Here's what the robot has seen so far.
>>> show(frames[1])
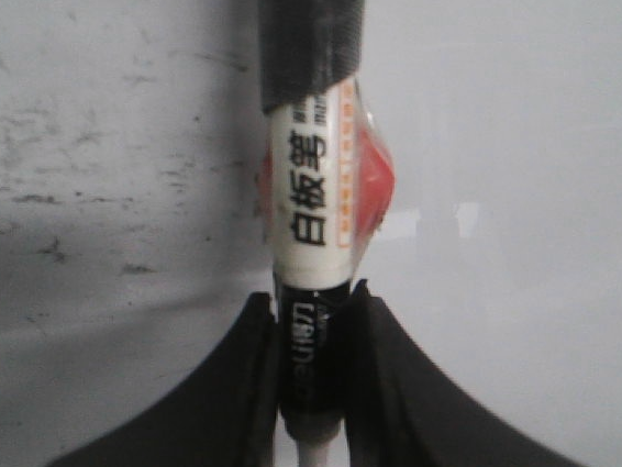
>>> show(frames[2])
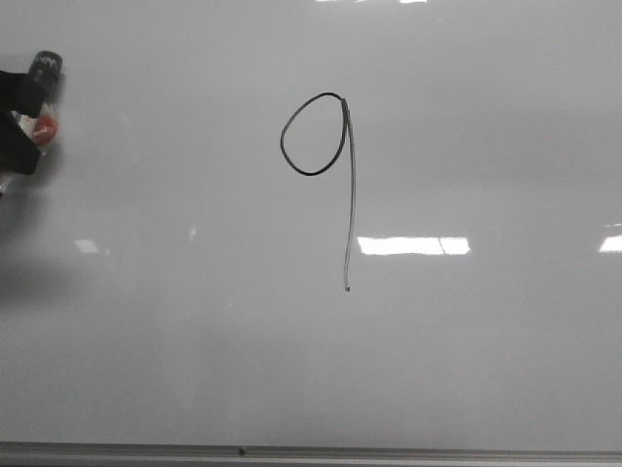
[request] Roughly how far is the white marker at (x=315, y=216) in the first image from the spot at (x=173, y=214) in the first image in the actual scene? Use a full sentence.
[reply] A string stretched from the white marker at (x=315, y=216) in the first image to the spot at (x=173, y=214) in the first image would measure 2.3 in.
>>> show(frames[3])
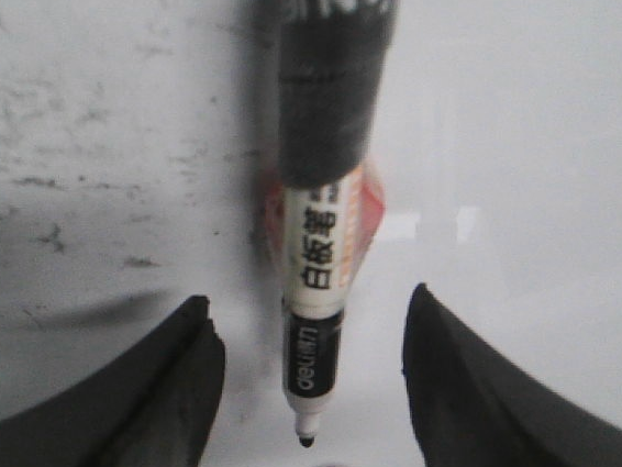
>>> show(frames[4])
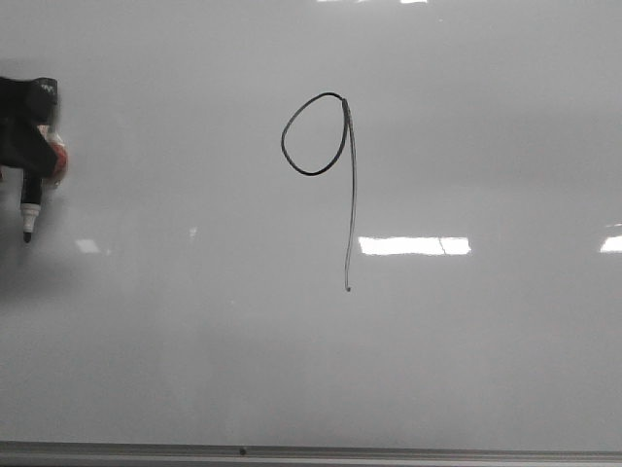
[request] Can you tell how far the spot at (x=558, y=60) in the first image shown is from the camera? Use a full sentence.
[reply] The spot at (x=558, y=60) in the first image shown appears at a camera distance of 5.5 in.
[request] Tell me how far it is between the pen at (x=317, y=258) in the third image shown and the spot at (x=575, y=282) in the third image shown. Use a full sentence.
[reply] The actual distance between the pen at (x=317, y=258) in the third image shown and the spot at (x=575, y=282) in the third image shown is close to 4.5 in.
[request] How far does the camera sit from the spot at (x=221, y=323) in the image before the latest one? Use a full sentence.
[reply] The distance from the camera to the spot at (x=221, y=323) in the image before the latest one is 6.4 in.
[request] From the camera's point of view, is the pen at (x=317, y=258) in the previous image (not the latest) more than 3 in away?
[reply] Yes.
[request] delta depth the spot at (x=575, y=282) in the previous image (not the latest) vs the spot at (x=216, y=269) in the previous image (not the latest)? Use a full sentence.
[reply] The spot at (x=575, y=282) in the previous image (not the latest) sits deeper in the scene than the spot at (x=216, y=269) in the previous image (not the latest), by 1.4 in.
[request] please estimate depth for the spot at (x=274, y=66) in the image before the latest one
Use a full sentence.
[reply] The distance from the camera to the spot at (x=274, y=66) in the image before the latest one is 4.5 in.
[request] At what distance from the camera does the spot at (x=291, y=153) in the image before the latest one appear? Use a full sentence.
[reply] The distance between the lens and the spot at (x=291, y=153) in the image before the latest one is 4.1 in.
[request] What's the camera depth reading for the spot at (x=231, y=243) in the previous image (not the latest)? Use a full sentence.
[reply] The spot at (x=231, y=243) in the previous image (not the latest) sits 5.7 in from the camera.
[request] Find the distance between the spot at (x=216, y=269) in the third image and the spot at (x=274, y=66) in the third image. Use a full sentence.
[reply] The distance from the spot at (x=216, y=269) in the third image to the spot at (x=274, y=66) in the third image is 2.4 in.
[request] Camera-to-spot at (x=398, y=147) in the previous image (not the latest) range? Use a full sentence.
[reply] The z-distance from the camera to the spot at (x=398, y=147) in the previous image (not the latest) is 5.6 in.
